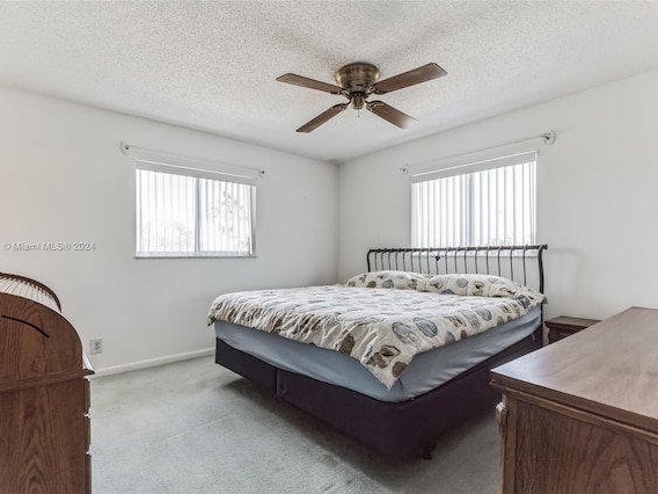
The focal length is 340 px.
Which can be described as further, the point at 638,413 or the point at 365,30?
the point at 365,30

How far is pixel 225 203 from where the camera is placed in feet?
12.6

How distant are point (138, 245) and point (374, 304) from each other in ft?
7.68

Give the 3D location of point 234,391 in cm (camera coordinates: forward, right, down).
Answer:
(264, -73, 112)

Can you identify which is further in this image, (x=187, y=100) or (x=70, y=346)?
(x=187, y=100)

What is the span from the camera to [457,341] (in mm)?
1856

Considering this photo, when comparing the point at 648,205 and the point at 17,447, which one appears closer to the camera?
the point at 17,447

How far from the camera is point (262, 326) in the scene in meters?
2.26

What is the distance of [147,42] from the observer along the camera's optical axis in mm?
2030

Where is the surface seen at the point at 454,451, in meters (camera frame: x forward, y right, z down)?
(1.85, 0.66, 1.09)

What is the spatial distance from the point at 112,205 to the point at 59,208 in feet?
1.29

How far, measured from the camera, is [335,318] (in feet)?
6.13

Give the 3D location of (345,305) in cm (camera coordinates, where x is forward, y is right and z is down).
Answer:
(225, 11, 38)

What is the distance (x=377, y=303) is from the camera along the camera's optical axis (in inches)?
95.6

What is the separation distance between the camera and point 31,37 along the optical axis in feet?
6.47

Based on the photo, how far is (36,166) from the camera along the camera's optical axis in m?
2.70

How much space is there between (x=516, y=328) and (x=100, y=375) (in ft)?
11.1

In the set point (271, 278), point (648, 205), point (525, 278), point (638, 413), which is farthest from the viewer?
point (271, 278)

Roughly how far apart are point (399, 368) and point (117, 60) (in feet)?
8.35

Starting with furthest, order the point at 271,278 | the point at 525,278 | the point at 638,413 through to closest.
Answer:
1. the point at 271,278
2. the point at 525,278
3. the point at 638,413

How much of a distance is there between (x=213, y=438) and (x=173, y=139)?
278cm

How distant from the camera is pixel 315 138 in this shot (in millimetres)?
3860

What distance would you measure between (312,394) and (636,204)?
8.82 ft
